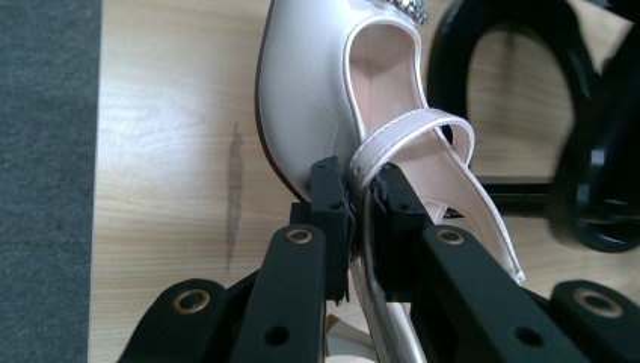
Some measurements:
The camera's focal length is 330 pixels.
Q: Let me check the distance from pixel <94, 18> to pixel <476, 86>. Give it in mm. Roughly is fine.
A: Around 785 millimetres.
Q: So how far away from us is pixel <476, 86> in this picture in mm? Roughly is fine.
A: Around 313 millimetres.
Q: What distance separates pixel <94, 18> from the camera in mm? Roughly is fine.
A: Around 696 millimetres.
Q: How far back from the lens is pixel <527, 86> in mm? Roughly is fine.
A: Around 349 millimetres.
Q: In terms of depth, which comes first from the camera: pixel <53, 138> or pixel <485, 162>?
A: Pixel <485, 162>.
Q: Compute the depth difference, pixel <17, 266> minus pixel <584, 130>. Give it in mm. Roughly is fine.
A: Around 459 millimetres.
